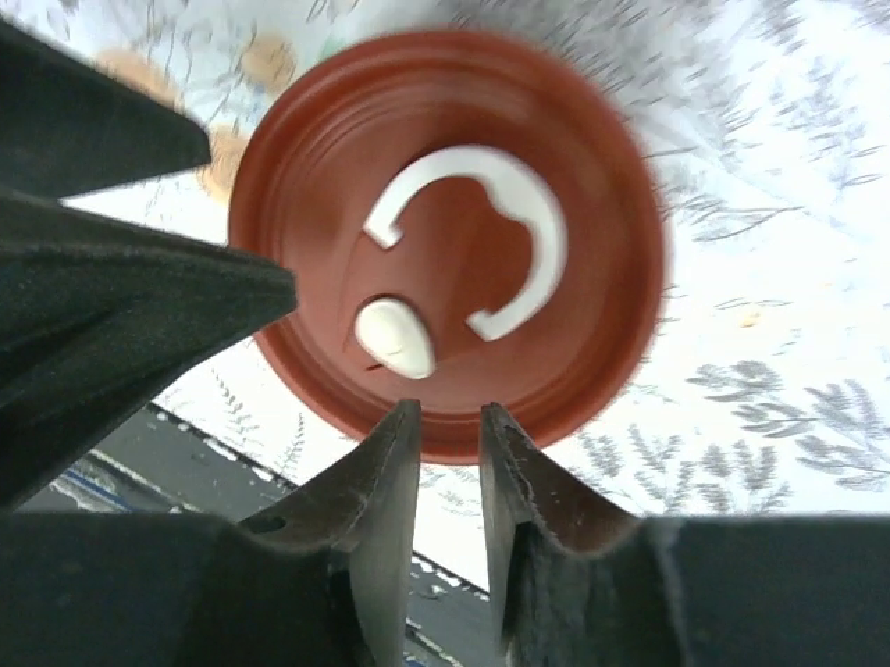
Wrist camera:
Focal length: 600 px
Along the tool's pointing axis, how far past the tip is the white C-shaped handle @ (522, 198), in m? ~0.034 metres
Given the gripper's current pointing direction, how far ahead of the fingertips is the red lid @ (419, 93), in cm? ~4.9 centimetres
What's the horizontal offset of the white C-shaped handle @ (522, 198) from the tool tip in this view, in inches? right 0.7 inches
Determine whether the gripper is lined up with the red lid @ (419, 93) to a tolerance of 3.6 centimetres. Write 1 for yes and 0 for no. 0
